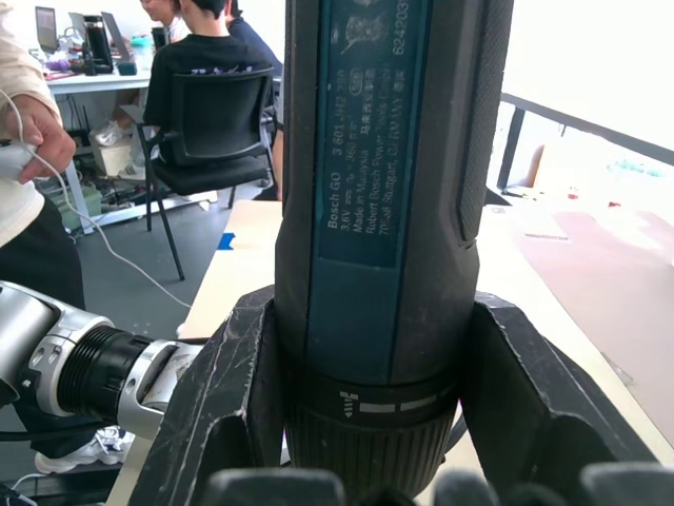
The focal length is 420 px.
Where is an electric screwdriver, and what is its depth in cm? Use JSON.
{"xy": [392, 104], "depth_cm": 5.9}
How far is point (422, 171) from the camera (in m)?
0.060
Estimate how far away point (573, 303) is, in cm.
45.2
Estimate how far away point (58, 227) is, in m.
0.734
